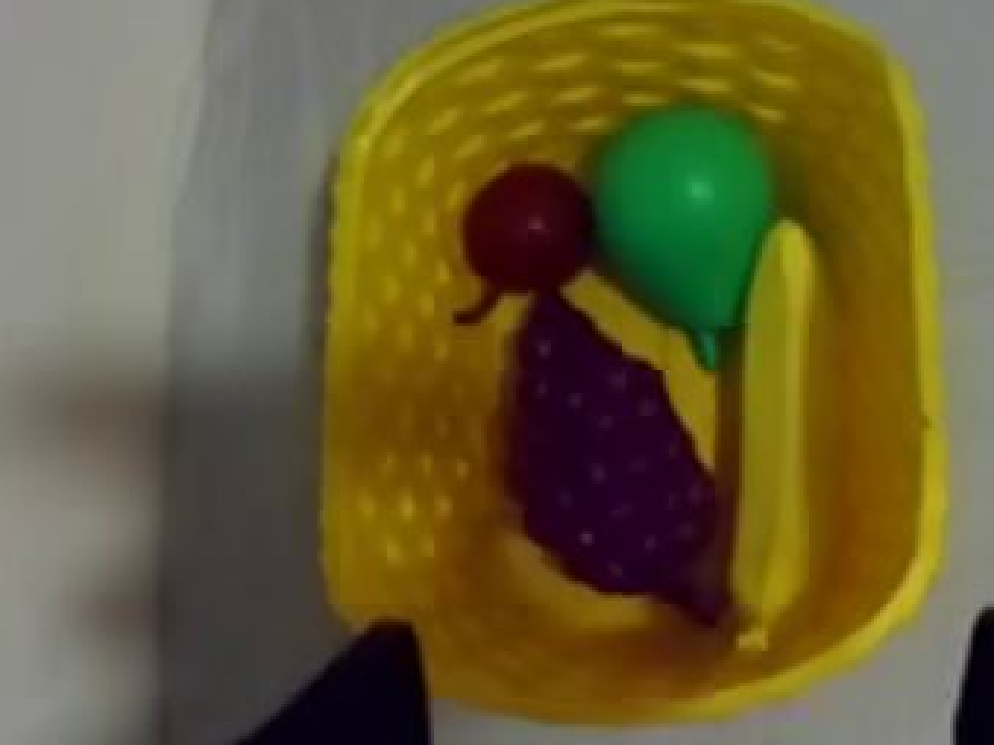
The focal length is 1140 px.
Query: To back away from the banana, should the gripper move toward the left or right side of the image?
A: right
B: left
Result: B
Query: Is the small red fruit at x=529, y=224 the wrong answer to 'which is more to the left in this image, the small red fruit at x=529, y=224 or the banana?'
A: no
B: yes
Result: A
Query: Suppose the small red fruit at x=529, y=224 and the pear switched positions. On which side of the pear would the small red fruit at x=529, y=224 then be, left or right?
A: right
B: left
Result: A
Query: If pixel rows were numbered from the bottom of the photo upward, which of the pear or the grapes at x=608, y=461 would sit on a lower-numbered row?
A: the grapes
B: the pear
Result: A
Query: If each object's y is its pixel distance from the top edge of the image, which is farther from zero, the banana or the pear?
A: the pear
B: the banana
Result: B
